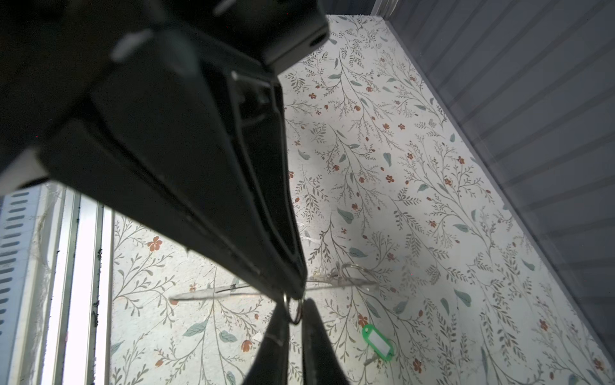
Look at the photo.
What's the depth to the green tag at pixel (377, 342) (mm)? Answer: 301 mm, roughly.
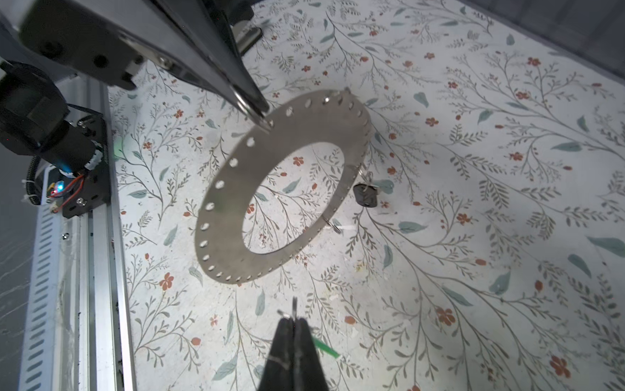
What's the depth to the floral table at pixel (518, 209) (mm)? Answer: 292 mm, roughly.
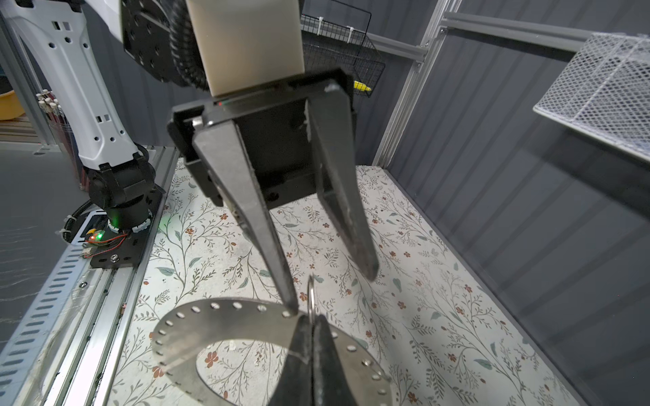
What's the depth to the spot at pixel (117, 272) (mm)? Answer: 391 mm, roughly.
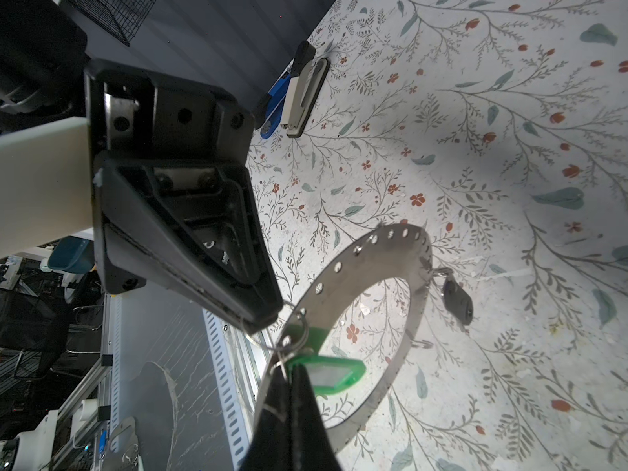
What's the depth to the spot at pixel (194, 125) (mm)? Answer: 118 mm, roughly.
